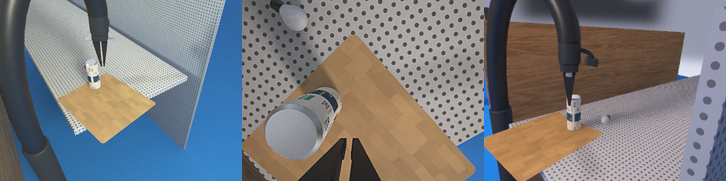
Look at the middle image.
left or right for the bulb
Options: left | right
left
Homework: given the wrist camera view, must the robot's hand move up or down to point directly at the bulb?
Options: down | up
up
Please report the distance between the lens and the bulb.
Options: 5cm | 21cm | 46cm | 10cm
21cm
